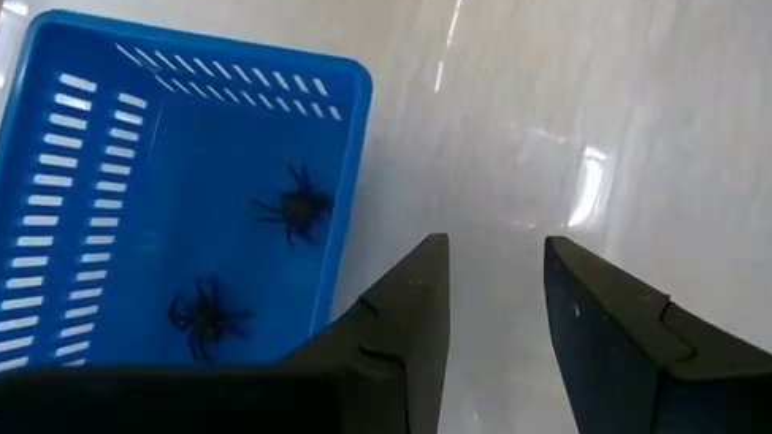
**Would swinging the camera right bring the black spider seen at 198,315 closer to the middle of the image?**
No.

**Which half, bottom or top, does the black spider occupy after the frame is given a three-quarter turn anticlockwise?**
Top.

**To push the blue basket seen at 164,121 off the nearer of the photo's left and right edges, which side of it do I poke, left or right?**
Right.

